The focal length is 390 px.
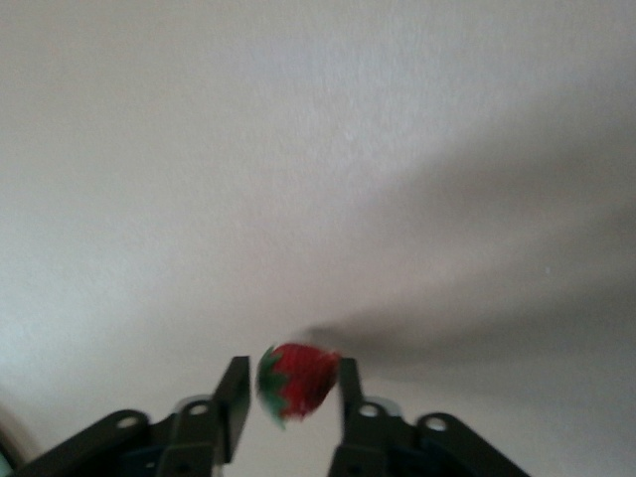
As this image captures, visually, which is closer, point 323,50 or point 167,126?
point 323,50

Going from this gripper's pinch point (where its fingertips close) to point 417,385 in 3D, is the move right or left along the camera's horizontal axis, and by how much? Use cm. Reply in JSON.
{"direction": "right", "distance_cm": 5.4}

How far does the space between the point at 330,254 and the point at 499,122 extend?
83 millimetres

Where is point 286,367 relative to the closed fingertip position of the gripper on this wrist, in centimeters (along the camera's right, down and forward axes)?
(-0.3, -0.9, -1.0)

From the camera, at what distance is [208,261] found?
7.76 inches

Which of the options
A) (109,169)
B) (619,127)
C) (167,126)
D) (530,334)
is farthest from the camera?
(109,169)

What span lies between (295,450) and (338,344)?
0.074m

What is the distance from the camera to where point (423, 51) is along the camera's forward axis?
0.135 meters

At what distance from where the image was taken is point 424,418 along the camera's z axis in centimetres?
11.1

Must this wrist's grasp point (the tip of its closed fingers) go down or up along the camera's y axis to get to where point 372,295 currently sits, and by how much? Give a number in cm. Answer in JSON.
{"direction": "up", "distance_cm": 3.6}

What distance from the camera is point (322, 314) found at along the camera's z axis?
0.179m

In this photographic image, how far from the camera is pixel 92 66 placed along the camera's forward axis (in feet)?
0.637

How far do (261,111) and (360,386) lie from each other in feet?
0.383

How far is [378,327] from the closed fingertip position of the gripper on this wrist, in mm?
42

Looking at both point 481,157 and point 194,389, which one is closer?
point 481,157

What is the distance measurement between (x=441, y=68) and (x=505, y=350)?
0.108 m

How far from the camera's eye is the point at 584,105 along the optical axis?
12.1cm

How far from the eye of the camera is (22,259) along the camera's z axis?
261 mm

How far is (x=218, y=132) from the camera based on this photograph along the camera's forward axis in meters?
0.175

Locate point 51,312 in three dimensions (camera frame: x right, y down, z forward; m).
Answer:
(-0.186, 0.050, 0.264)

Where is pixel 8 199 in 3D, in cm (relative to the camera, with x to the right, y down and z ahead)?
(-20.4, -2.7, 24.9)

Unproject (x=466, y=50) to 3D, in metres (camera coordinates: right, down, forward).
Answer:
(0.050, -0.065, 0.130)

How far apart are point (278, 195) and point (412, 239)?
0.062 meters

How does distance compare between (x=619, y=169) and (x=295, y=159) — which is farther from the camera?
(x=295, y=159)

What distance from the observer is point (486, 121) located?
0.436 ft

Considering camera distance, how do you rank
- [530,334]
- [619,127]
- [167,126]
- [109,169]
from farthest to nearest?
[109,169], [167,126], [530,334], [619,127]

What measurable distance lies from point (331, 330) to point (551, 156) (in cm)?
11.3
